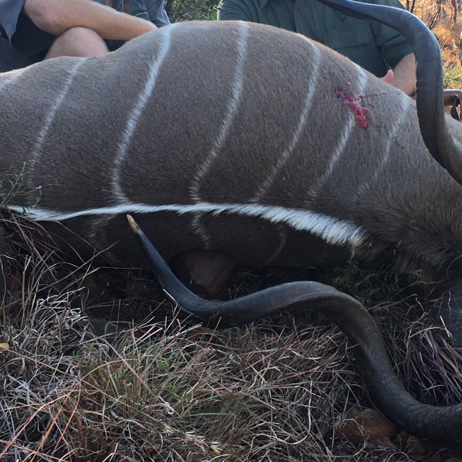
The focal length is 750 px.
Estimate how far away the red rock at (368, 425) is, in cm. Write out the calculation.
Endpoints: (340, 433), (394, 425)
True span ~ 16.0 cm
Span in the image = sqrt((394 - 340)**2 + (433 - 425)**2) = 55 px
Depth = focal length * true span / span in the image = 750 * 16.0 / 55 = 218.2 cm
